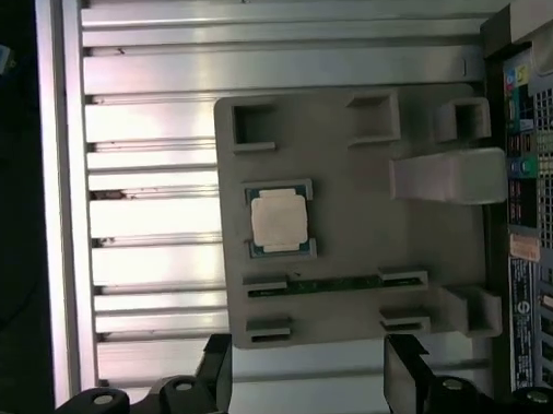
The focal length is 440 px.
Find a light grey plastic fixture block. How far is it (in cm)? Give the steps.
Pixel: (465, 176)
Edge pixels: (447, 152), (450, 202)
Apparent span = sqrt((450 - 447)^2 + (202 - 152)^2) = 50 px
True span: about 2.7 cm
Distance from the camera = focal length * true span / apparent span = 440 * 2.7 / 50 = 23.8 cm
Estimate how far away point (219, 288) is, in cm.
36.2
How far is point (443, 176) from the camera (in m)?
0.24
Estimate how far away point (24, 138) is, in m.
1.12
